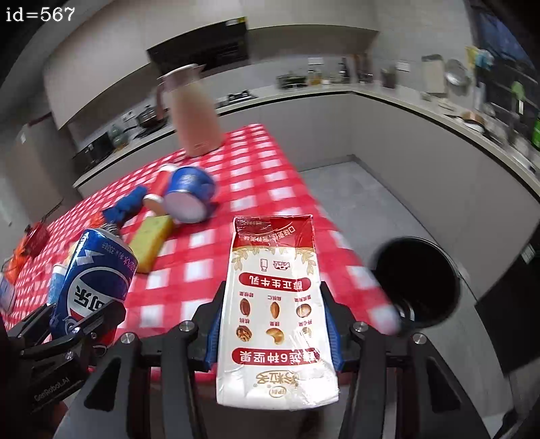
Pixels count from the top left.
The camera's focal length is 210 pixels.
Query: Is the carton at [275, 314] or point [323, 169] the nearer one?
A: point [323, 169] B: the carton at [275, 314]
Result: B
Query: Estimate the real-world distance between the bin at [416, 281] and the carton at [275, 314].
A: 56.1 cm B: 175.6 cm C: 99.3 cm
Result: A
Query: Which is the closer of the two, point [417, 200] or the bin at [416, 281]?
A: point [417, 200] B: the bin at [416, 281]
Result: B
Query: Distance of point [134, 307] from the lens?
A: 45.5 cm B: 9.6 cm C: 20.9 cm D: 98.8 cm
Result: C
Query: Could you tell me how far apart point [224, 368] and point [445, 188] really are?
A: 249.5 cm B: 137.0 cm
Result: B
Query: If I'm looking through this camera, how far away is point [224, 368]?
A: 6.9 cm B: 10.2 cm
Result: A
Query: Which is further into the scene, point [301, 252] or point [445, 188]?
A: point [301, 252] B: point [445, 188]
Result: B
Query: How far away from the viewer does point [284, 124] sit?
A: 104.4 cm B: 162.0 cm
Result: B
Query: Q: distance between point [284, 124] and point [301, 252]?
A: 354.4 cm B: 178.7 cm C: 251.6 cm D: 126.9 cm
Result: B
